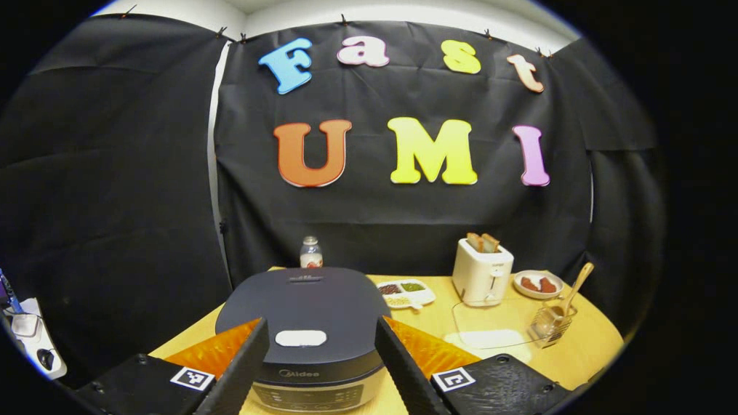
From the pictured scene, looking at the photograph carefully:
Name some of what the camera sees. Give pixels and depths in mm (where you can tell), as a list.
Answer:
- bottle (310, 251): 568 mm
- chopstick holder (551, 323)
- rice cooker (307, 323)

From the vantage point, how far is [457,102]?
765 mm

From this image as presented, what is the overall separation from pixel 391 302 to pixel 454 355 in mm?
486

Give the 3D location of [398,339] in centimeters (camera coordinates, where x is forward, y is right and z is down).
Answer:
(10.8, 1.9, 8.1)

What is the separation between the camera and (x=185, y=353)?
0.062m

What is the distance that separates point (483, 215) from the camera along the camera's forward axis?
77.9 centimetres

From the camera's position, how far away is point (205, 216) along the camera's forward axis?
73.8 cm

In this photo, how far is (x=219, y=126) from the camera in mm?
765

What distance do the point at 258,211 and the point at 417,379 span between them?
2.801 ft

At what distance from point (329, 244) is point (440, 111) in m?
0.695

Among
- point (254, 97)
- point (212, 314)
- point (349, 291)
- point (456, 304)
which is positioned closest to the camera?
point (349, 291)

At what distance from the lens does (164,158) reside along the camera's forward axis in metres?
0.560

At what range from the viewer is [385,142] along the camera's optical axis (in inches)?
31.28

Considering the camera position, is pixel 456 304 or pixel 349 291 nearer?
pixel 349 291

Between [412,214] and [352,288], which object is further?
[412,214]

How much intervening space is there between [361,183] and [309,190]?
18.7 cm

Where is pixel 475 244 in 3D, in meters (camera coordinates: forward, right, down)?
(0.562, 0.284, 0.104)

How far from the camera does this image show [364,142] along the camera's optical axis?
0.795 meters
